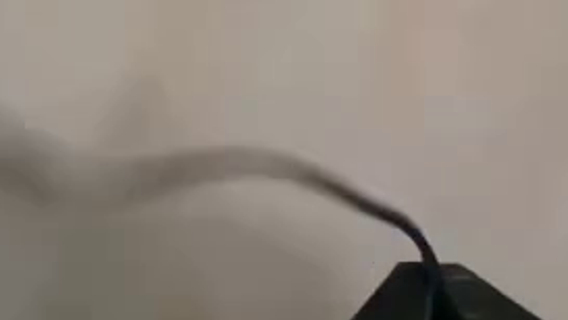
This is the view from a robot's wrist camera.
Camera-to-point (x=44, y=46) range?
5.6 in
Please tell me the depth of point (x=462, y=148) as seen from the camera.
6.0 in
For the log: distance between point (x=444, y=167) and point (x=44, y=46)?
3.5 in
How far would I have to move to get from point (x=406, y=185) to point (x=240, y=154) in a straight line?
1.5 in
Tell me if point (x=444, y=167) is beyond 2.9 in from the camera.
Yes
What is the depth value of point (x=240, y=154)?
5.7 in
